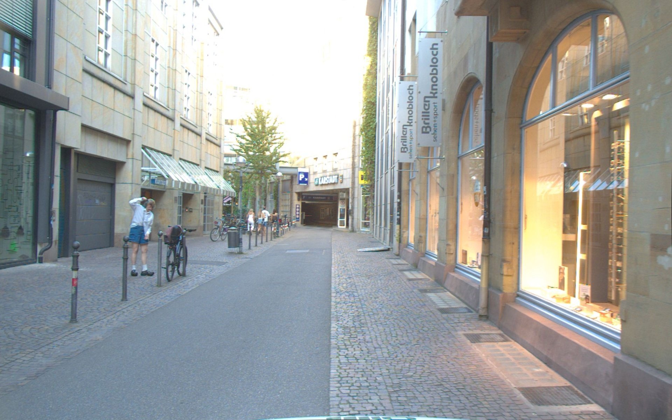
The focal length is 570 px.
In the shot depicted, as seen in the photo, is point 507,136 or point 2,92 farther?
point 2,92

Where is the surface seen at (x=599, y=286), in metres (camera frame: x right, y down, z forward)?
(2.67, 0.79, 5.84)

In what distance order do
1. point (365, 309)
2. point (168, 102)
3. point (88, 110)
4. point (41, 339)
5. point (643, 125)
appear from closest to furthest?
point (643, 125)
point (41, 339)
point (365, 309)
point (88, 110)
point (168, 102)

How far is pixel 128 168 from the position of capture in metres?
21.4

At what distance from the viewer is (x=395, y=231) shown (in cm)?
2071

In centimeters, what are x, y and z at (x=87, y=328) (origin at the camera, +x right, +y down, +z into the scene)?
(-338, 154, 753)

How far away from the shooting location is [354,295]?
10.2 m

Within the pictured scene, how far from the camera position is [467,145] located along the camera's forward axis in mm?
11266

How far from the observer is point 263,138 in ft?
130

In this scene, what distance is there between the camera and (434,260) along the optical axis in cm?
1378

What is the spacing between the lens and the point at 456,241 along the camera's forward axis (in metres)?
11.2

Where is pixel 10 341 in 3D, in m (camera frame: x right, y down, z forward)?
(-3.90, 1.52, 6.66)

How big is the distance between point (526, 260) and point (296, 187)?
161 ft

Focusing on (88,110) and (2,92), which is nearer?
(2,92)

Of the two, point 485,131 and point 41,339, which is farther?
point 485,131

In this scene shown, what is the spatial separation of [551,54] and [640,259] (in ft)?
10.7

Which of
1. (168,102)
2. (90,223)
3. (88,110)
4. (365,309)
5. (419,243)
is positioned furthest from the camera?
(168,102)

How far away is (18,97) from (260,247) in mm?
13270

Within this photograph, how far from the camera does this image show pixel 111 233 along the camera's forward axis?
69.9ft

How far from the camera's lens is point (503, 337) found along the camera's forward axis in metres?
6.86

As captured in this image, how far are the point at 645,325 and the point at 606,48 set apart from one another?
2.50 meters

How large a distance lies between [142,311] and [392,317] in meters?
3.98

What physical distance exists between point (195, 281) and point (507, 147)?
7.93 meters
